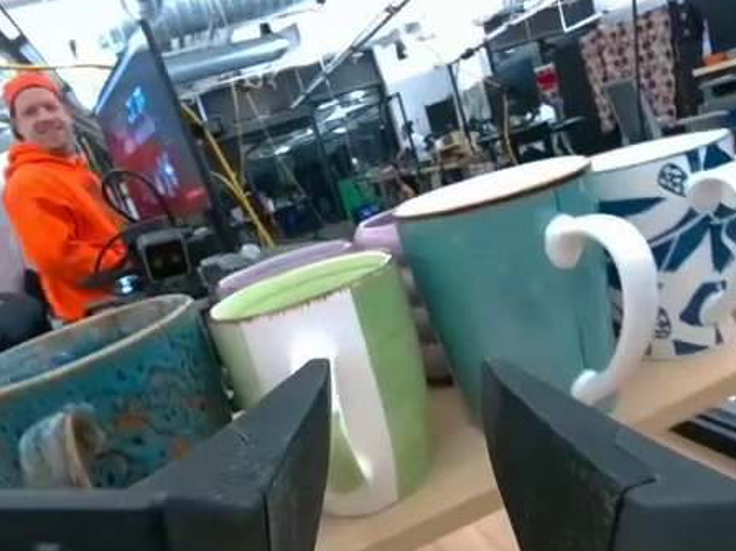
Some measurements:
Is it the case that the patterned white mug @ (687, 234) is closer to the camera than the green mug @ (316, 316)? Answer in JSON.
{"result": false}
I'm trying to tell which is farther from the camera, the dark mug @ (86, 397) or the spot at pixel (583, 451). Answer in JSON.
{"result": "dark mug @ (86, 397)"}
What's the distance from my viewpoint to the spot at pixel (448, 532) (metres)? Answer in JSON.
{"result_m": 0.23}
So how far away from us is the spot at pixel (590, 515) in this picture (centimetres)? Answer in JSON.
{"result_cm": 7}
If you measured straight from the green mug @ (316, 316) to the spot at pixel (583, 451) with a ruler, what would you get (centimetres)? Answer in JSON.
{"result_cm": 15}
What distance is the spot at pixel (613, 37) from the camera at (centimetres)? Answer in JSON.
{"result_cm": 372}
